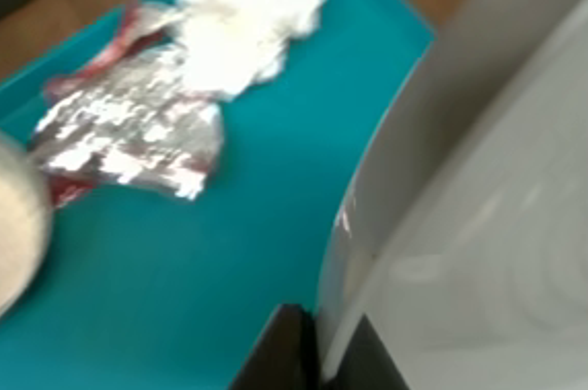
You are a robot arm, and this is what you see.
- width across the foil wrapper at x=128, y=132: 102 mm.
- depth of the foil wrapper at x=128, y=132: 401 mm.
